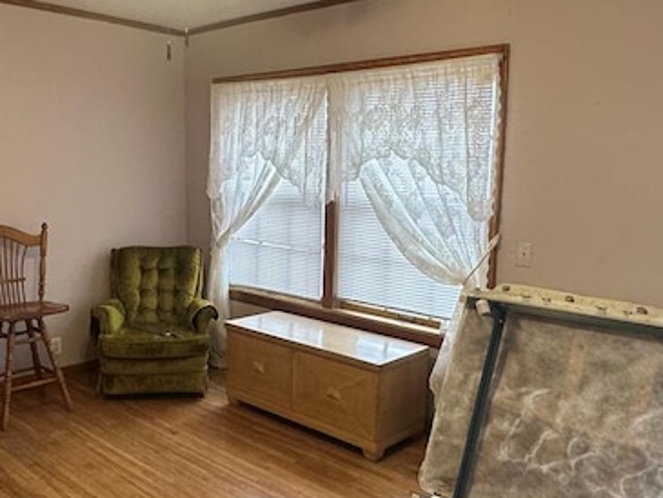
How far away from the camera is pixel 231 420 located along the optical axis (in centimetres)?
376

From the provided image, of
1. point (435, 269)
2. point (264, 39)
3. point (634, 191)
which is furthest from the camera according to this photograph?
point (264, 39)

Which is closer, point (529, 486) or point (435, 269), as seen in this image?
point (529, 486)

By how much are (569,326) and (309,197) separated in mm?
1865

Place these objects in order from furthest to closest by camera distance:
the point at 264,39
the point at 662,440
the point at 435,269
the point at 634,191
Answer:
the point at 264,39, the point at 435,269, the point at 634,191, the point at 662,440

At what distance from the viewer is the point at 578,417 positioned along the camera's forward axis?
265cm

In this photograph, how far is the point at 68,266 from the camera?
14.1 feet

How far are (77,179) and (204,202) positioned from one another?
0.96m

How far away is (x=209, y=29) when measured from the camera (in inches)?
182

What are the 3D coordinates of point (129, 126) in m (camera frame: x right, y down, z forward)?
(-1.46, -0.88, 4.57)

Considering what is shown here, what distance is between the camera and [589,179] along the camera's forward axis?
3.03 m

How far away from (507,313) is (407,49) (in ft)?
5.14

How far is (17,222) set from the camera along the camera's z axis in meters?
4.00

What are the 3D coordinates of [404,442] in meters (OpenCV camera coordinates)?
(0.39, 1.05, 3.52)

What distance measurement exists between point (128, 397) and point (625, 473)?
2.87 meters

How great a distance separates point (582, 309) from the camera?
2696mm

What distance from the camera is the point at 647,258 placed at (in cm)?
289

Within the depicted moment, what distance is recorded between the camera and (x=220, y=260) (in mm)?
4667

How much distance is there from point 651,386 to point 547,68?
1508 mm

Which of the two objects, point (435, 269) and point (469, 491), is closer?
point (469, 491)

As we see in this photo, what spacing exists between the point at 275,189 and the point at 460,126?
1469 millimetres

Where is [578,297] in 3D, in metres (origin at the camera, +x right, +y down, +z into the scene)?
(1.04, 0.20, 2.79)

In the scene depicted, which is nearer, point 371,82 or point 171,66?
point 371,82
